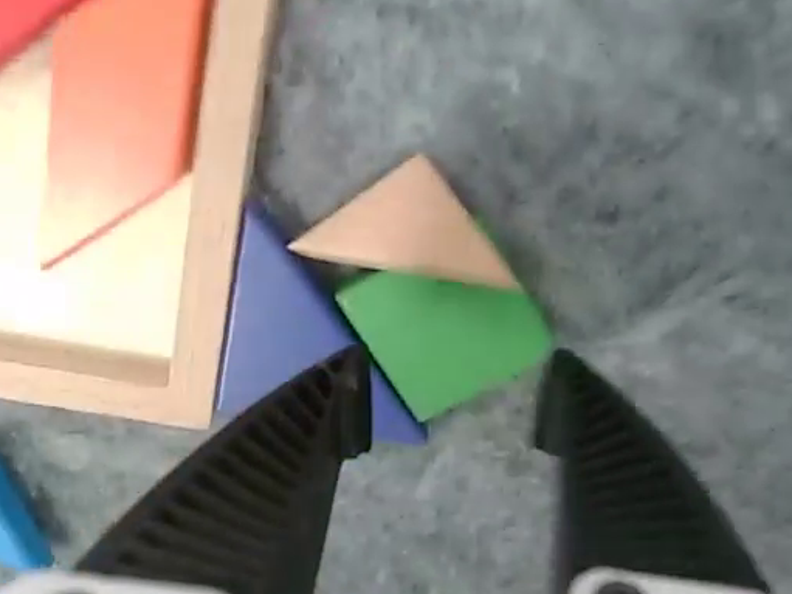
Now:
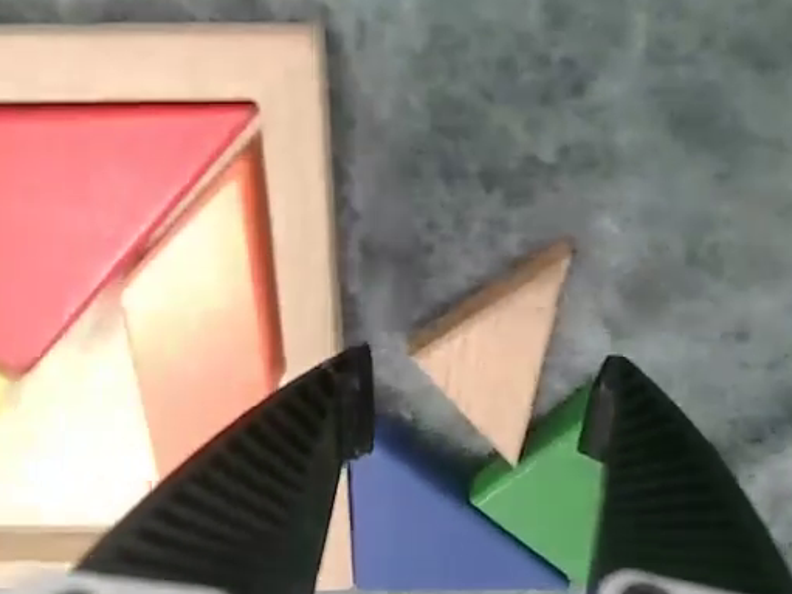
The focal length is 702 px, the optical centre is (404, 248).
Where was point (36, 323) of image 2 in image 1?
out of view
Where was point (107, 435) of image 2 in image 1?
[2, 205]
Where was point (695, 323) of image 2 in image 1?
[573, 193]
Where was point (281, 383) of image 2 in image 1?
[192, 166]
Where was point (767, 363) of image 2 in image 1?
[629, 247]
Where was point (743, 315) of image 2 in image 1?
[614, 193]
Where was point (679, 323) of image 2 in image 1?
[560, 191]
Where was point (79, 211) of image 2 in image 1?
out of view
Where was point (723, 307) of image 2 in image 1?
[598, 181]
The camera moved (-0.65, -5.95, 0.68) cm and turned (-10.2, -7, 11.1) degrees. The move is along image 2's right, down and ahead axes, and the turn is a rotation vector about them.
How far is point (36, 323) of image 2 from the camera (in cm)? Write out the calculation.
Same point in image 1: out of view, so can't triangulate
Depth ~ 12.7 cm
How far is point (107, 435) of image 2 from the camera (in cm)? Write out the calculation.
Same point in image 1: (2, 205)
Lens distortion: small
Without the rotation = (2, 205) rotated by (10.2, 7, -11.1) degrees = (91, 152)
Shift in y = 152 - 435 = -283 px
Pixels from centre = 152 - 248 = -96 px
Depth = (focal length * move down - pixels from centre * move ahead) / shift = (702 * (-5.95) - (-96) * 0.68) / (-283) = (-4176.9 - (-65.28)) / (-283) = -4111.62 / (-283) = 14.5 cm
